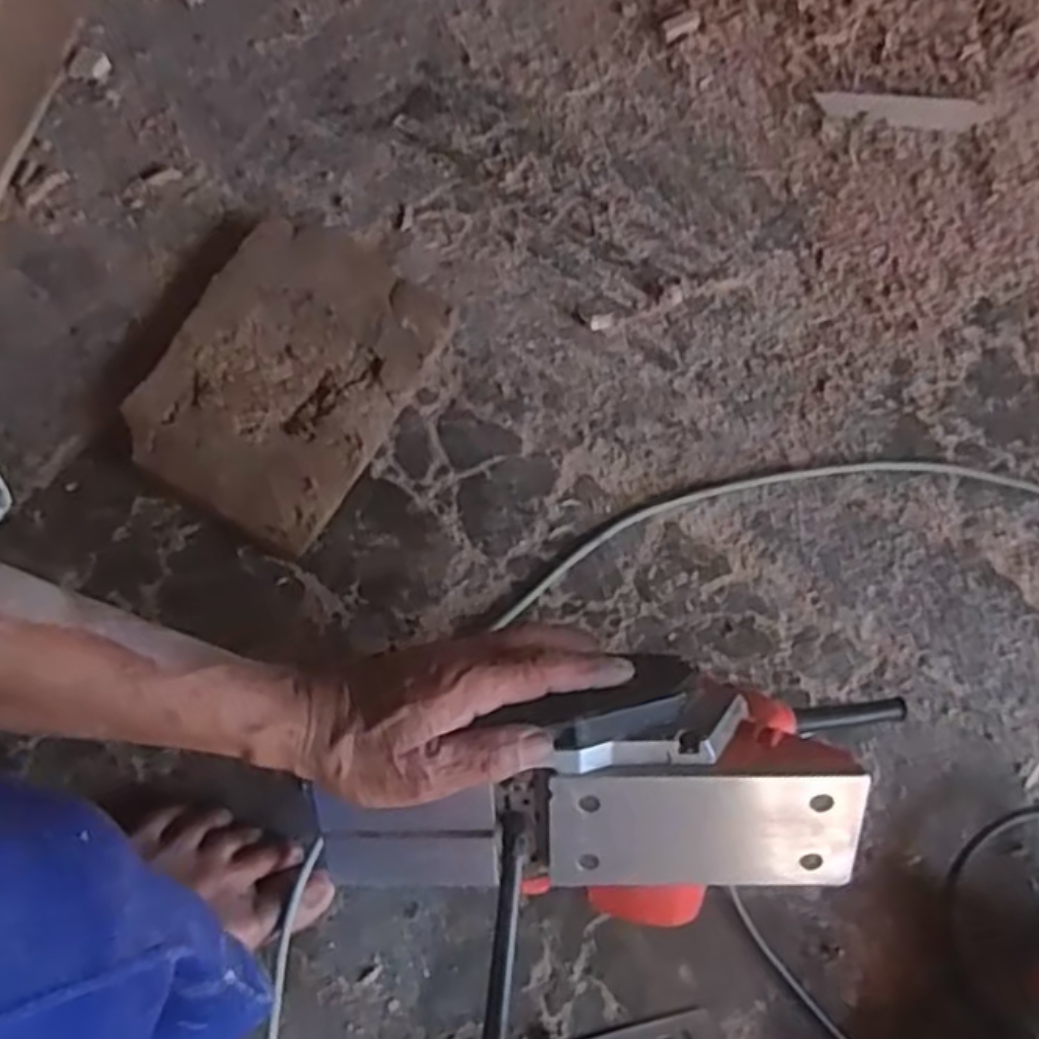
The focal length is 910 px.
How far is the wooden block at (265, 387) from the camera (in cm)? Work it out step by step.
Edge pixels: (376, 248), (198, 506)
True size ≈ 22.7 cm
Size in the image = sqrt((376 - 198)^2 + (506 - 248)^2) = 313 px
Distance = focal length * true size / size in the image = 910 * 22.7 / 313 = 66.0 cm
